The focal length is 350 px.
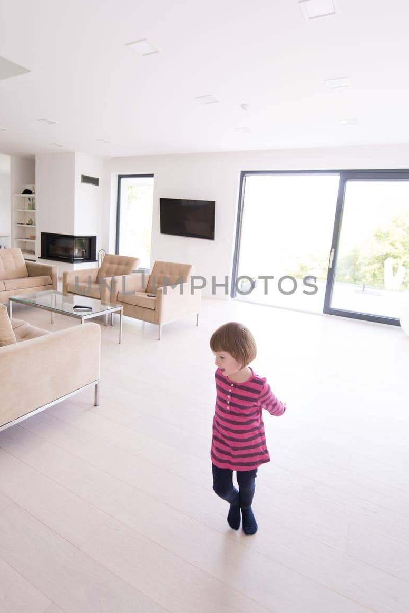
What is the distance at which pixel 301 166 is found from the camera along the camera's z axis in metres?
5.95

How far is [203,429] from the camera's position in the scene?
257cm

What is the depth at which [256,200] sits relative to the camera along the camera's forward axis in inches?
264

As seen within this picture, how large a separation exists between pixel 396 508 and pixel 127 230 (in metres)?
7.48

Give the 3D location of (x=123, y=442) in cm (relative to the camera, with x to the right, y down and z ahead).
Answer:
(-53, 87, 236)

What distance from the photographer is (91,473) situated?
2.06 m

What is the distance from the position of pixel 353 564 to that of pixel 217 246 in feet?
18.7

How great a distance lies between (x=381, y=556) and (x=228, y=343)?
1256 millimetres

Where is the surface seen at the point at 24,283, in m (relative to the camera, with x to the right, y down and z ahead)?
(-2.69, -0.36, 5.19)

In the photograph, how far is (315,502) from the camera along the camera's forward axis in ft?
6.55

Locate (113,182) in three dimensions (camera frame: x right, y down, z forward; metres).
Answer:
(-2.13, -2.92, 7.98)

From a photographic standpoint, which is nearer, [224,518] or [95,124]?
[224,518]

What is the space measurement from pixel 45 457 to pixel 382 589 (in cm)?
181

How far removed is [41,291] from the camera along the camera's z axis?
5377 mm

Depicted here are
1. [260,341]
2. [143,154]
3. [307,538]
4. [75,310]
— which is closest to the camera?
[307,538]

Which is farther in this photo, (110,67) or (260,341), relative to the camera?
(260,341)

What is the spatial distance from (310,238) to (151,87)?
396cm

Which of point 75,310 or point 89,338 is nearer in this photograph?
point 89,338

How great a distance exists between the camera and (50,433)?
2.40 metres

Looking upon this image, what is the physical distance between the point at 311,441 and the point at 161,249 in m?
5.67

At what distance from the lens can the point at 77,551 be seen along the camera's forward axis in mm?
1594

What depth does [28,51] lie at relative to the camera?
2722 millimetres

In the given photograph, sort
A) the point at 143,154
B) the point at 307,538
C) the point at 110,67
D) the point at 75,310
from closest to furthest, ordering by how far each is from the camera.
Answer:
1. the point at 307,538
2. the point at 110,67
3. the point at 75,310
4. the point at 143,154
